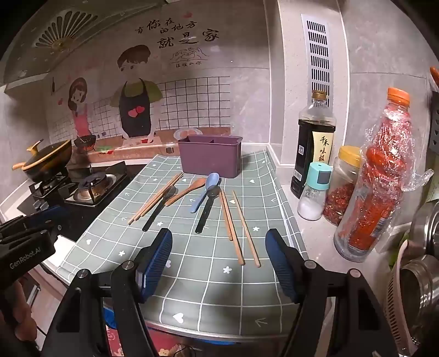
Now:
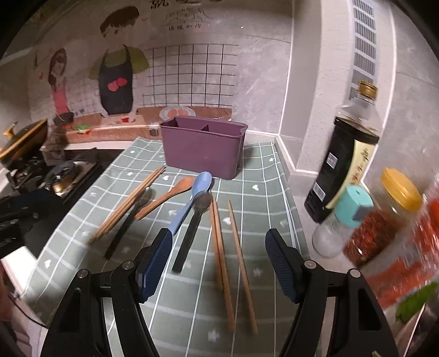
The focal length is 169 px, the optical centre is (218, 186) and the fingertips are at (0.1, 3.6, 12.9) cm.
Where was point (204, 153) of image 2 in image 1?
[212, 161]
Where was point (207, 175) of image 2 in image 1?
[216, 175]
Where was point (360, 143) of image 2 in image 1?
[318, 133]
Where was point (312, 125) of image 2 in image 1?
[286, 129]
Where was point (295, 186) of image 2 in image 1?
[281, 175]
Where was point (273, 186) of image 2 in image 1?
[265, 178]
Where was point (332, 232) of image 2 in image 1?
[310, 199]
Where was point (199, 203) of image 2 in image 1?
[211, 192]
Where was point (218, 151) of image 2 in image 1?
[223, 158]
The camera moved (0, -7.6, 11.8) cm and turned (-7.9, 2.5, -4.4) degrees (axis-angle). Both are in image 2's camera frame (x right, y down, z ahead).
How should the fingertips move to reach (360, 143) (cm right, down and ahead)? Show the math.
Same point in image 1: (318, 133)
Lens distortion: too large to triangulate
Estimated depth: about 17.4 cm
Right of the camera: about 20.6 cm
Down from the camera: about -6.2 cm
Offset = (right, down, depth) - fingertips = (20.6, -6.2, 17.4) - (0.1, 3.6, 12.9) = (20.5, -9.8, 4.5) cm
Would the fingertips close on that exact spot? no
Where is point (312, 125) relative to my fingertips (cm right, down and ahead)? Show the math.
Same point in image 1: (286, 129)
Lens distortion: too large to triangulate
Estimated depth: about 26.3 cm
Right of the camera: about 17.2 cm
Down from the camera: about -11.3 cm
Offset = (right, down, depth) - fingertips = (17.2, -11.3, 26.3) - (0.1, 3.6, 12.9) = (17.1, -14.9, 13.4) cm
Would the fingertips close on that exact spot? no
